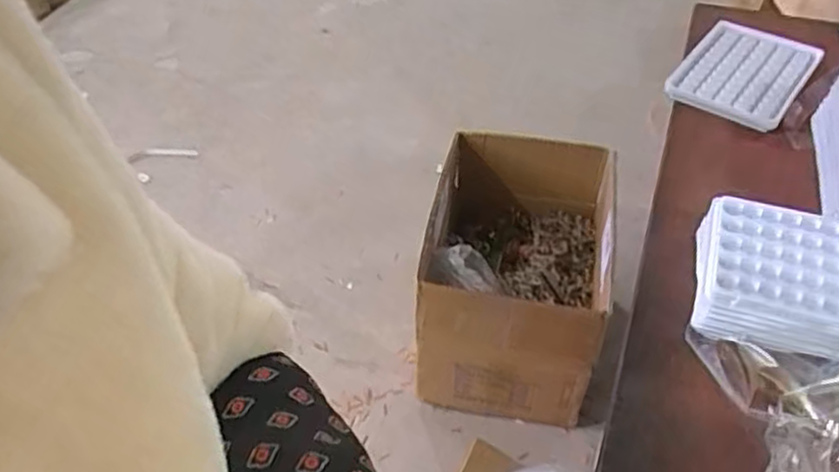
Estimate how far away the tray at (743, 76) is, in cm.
59.9
